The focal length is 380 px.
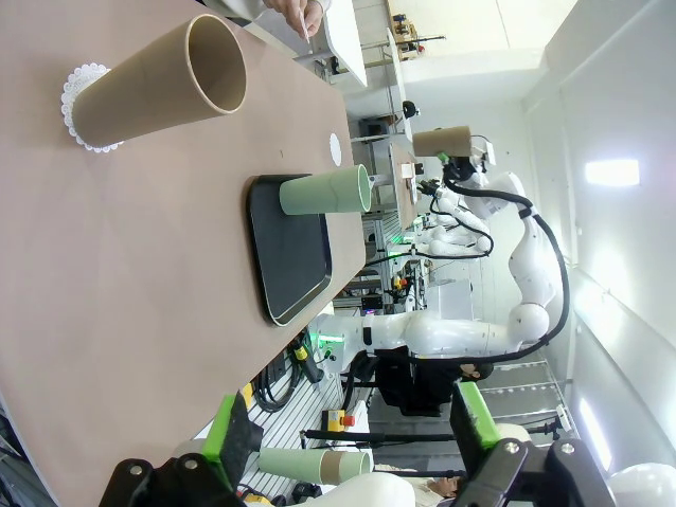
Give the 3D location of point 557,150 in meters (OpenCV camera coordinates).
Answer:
(2.686, -1.260, 4.044)

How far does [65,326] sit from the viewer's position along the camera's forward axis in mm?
273

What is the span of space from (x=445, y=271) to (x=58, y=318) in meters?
5.222

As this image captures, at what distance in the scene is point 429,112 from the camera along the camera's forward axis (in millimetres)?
5426

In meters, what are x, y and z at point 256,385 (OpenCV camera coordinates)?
(-0.184, 0.301, 0.823)

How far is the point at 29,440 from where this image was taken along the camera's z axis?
211mm

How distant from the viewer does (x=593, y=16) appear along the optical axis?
2240 millimetres

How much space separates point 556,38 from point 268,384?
4294 millimetres

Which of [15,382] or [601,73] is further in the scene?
[601,73]

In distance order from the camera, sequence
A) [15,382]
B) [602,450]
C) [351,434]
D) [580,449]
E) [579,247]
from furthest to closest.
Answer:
1. [579,247]
2. [602,450]
3. [351,434]
4. [15,382]
5. [580,449]

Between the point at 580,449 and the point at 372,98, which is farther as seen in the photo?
the point at 372,98

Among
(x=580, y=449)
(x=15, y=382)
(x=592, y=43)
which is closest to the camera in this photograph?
(x=580, y=449)

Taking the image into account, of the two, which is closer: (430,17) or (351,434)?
(351,434)

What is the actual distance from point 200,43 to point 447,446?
417.9 cm

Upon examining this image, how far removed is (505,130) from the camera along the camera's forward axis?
17.105ft

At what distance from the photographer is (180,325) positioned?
16.78 inches

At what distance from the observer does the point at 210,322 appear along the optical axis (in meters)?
0.482

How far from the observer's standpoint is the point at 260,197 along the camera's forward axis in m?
0.635

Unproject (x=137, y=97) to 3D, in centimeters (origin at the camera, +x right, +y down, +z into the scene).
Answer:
(-15.7, -12.2, 25.4)

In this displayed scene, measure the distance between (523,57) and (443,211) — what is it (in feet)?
8.246

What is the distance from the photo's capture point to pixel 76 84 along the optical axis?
28.5 cm

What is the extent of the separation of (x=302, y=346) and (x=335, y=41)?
1.061 m

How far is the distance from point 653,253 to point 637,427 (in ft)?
4.544
